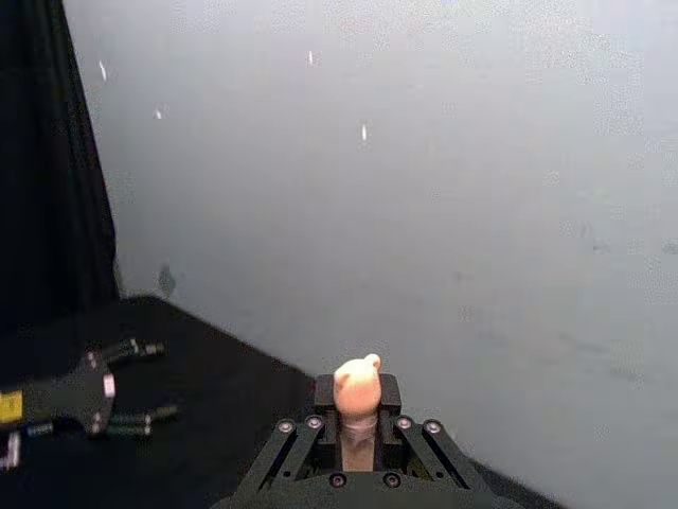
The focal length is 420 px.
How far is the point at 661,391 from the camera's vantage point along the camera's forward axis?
35.6cm

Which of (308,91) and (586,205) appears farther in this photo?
(308,91)

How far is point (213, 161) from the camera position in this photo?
66.0 cm

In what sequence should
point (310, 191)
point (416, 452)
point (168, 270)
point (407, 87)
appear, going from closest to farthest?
point (416, 452), point (407, 87), point (310, 191), point (168, 270)

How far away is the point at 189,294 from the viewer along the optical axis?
814 mm

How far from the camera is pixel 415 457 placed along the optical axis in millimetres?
120

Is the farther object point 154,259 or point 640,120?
point 154,259

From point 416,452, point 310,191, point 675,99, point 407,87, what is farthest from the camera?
point 310,191

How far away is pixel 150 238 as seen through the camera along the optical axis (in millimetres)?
852

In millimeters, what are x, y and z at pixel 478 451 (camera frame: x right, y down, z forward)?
(167, 232, 488)

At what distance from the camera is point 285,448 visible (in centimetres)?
12.3

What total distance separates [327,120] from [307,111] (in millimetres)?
34

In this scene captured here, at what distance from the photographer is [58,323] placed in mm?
774

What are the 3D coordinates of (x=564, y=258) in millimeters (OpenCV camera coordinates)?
(207, 3, 377)

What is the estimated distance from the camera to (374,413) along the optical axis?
5.63 inches

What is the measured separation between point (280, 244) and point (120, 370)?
0.324 m

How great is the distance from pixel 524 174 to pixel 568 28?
120mm

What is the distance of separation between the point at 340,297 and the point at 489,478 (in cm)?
27.3

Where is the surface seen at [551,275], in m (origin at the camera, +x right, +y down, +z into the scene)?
(0.201, 0.019, 0.388)

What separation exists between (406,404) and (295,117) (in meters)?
0.397

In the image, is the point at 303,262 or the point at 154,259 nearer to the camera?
the point at 303,262

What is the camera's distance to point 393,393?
14.4cm

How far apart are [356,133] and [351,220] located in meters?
0.105
